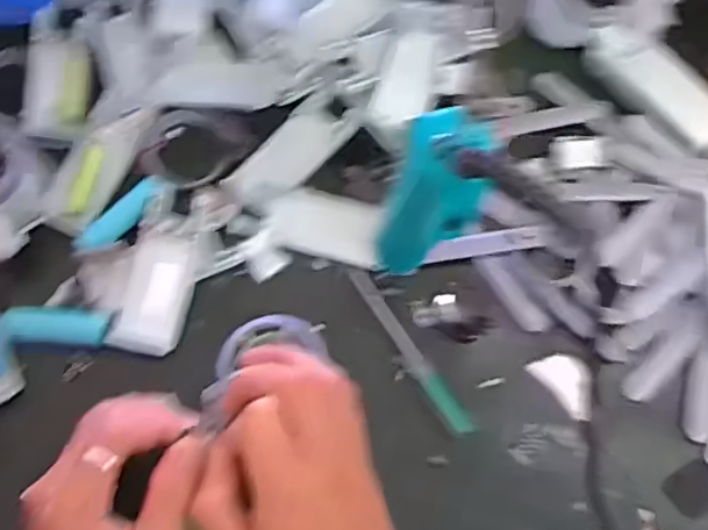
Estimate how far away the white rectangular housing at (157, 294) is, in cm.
48.4
